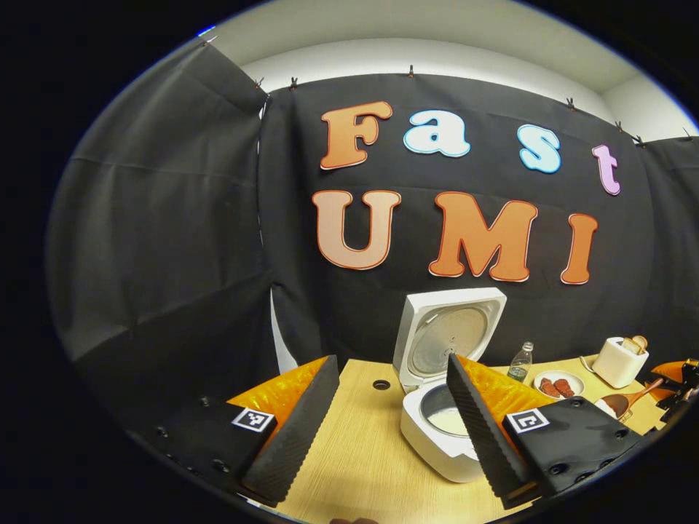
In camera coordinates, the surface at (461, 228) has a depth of 68 cm.
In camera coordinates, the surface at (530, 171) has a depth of 58 cm.
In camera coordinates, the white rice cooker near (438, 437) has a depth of 27 cm.
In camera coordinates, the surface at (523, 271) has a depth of 63 cm.
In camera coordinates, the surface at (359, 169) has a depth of 77 cm.
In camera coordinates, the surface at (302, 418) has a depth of 8 cm.
